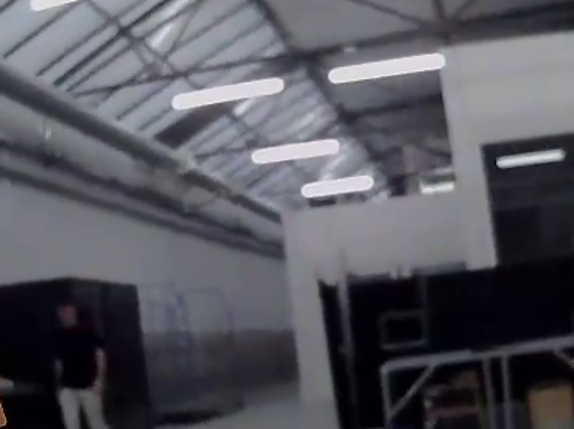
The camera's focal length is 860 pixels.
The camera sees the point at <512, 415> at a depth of 7.26 meters.
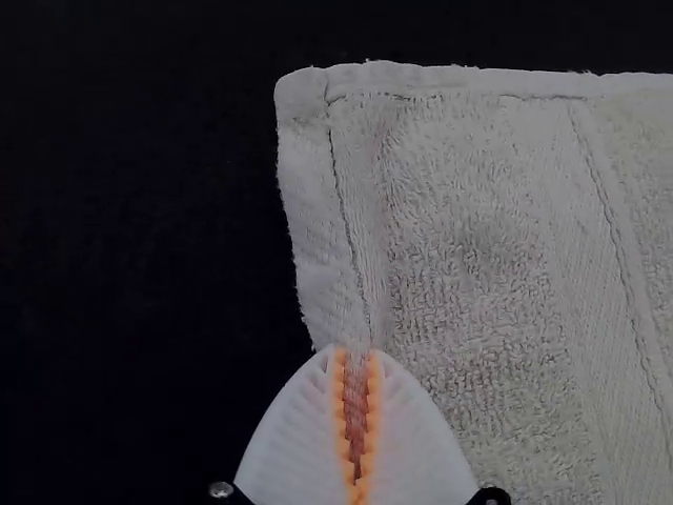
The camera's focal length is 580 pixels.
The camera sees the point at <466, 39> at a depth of 0.16 meters.
